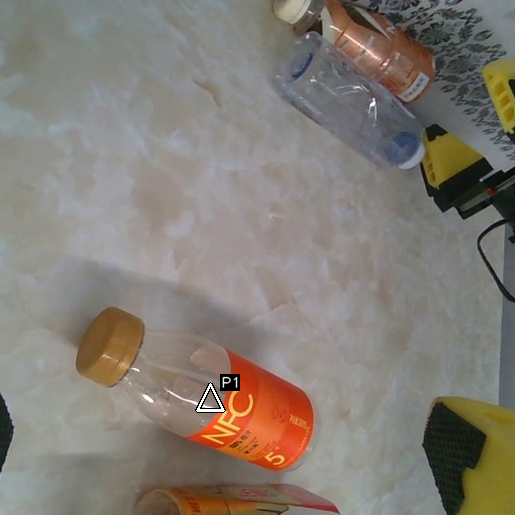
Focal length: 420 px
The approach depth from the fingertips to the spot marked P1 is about 10.9 cm.
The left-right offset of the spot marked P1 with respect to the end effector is 0.3 cm left.
